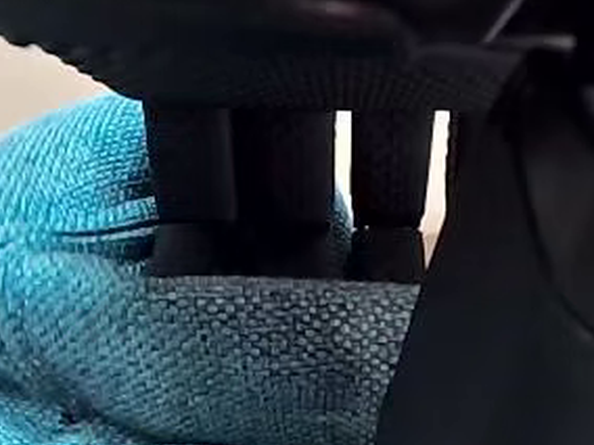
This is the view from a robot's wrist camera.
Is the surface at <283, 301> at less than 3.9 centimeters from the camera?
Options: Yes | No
No

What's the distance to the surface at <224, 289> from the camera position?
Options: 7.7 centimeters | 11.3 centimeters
7.7 centimeters

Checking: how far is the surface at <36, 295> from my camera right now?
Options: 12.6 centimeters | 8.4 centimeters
8.4 centimeters

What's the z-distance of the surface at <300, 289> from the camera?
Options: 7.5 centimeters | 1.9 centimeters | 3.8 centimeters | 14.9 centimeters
7.5 centimeters

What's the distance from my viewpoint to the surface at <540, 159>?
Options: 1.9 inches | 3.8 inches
1.9 inches

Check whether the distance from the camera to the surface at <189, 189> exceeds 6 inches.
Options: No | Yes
No

